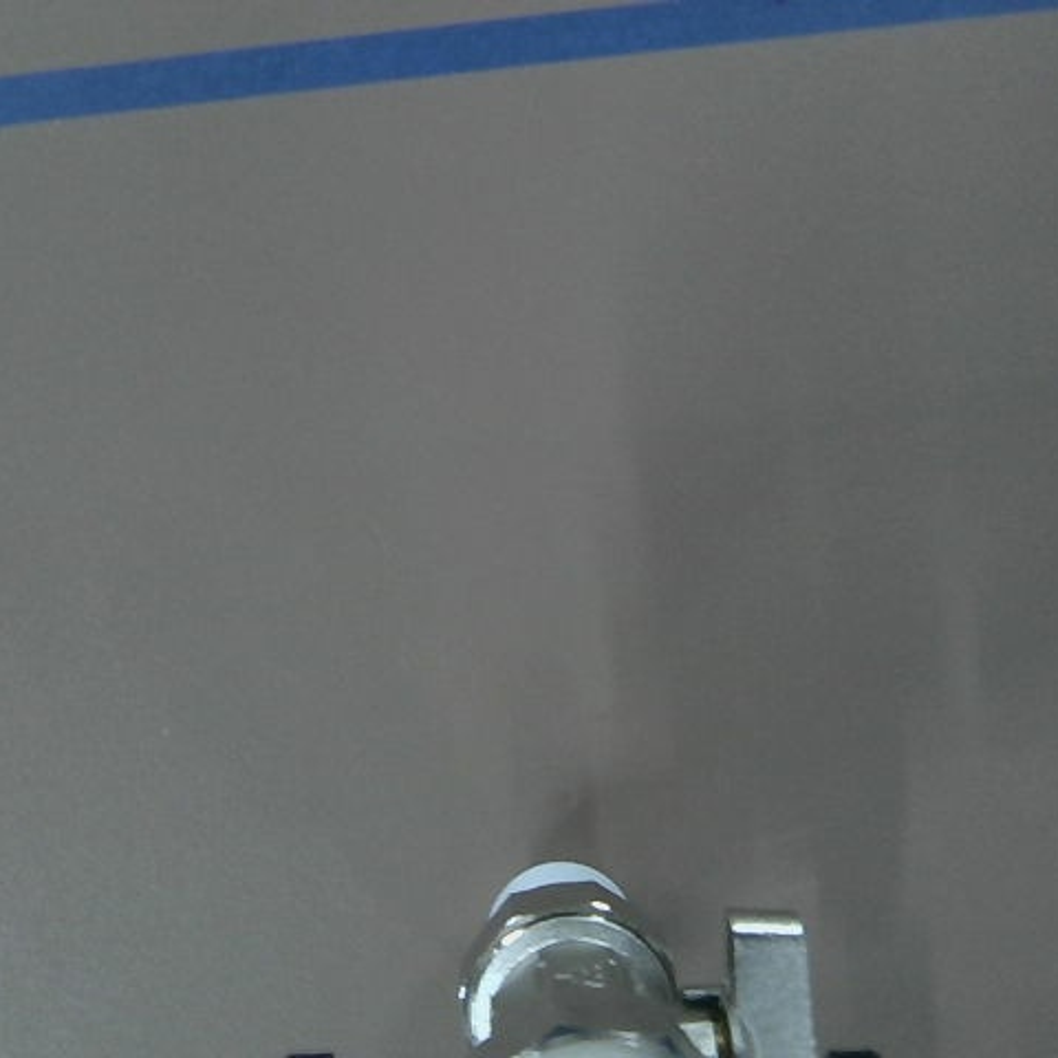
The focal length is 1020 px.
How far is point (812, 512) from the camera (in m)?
0.223
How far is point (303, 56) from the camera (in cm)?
21.5
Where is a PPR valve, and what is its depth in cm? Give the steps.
Location: (567, 979)
Edges: (468, 959), (807, 959)
Apparent size = 807 - 468 = 339 px
Physical size ~ 5.9 cm
Distance from the camera = focal length * physical size / apparent size = 1020 * 5.9 / 339 = 17.8 cm
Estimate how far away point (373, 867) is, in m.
0.227
